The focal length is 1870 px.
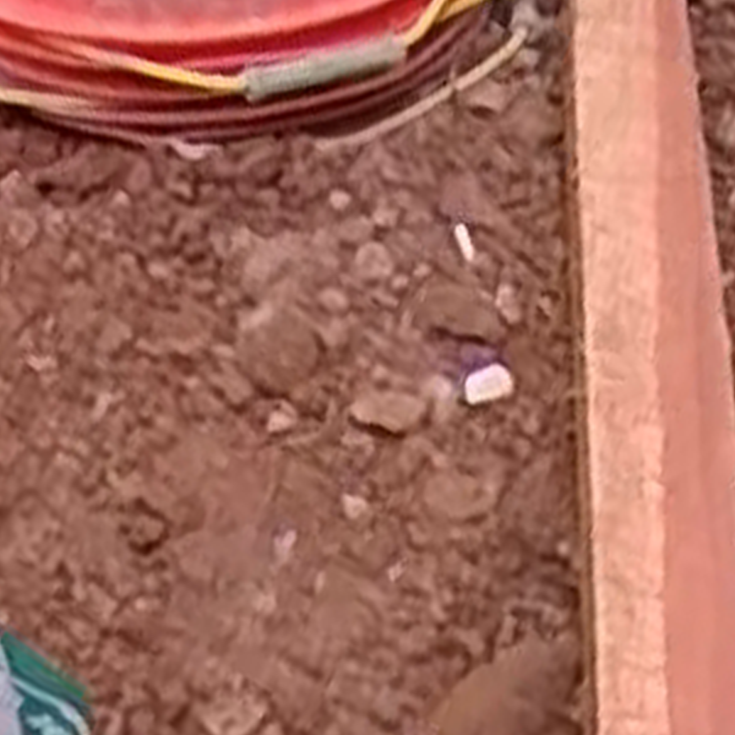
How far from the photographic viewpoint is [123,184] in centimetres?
87.1

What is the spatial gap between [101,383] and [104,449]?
30 mm

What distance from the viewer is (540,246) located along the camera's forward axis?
0.82 meters

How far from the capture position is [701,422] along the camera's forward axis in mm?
692

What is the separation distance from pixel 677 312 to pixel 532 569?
11.6 centimetres

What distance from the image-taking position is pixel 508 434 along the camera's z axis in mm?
764

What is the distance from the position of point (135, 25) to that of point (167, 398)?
0.19 metres

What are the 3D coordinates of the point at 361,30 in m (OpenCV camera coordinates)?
(-0.003, -0.157, 0.866)

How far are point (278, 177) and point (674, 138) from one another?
18.7 centimetres

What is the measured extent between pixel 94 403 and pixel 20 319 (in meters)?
0.06

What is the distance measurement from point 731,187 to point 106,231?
0.927 feet

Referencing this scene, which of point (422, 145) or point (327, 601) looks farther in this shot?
point (422, 145)

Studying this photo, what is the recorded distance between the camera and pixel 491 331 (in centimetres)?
78.7

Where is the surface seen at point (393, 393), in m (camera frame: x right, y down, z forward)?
(0.011, 0.010, 0.780)

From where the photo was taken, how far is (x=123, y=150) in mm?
878

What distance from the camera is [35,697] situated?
0.36 m

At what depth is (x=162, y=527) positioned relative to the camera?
0.76 m

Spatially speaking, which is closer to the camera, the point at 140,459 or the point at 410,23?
the point at 140,459

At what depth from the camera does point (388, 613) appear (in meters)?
0.74

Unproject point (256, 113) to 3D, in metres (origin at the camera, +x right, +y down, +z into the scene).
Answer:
(-0.051, -0.116, 0.858)
